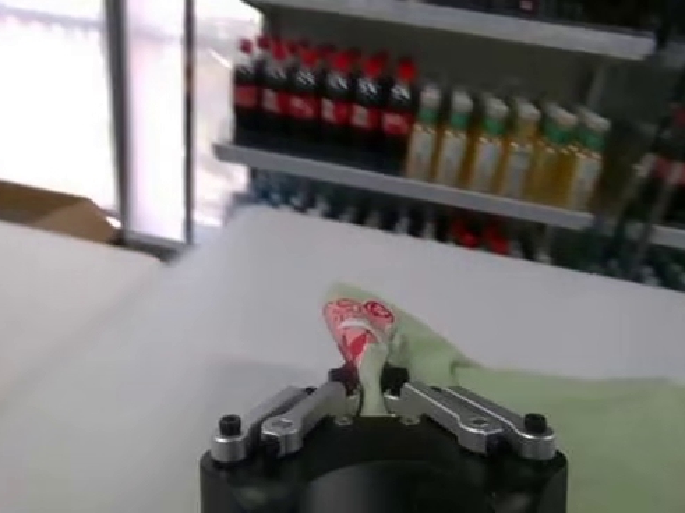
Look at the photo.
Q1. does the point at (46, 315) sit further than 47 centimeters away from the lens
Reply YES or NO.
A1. NO.

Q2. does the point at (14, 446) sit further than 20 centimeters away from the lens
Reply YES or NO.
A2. YES.

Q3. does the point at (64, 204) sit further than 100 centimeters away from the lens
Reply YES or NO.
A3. YES.

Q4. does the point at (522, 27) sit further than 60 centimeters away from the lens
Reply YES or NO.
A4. YES.

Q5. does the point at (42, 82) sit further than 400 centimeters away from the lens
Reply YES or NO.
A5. NO.

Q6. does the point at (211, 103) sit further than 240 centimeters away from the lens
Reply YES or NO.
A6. NO.

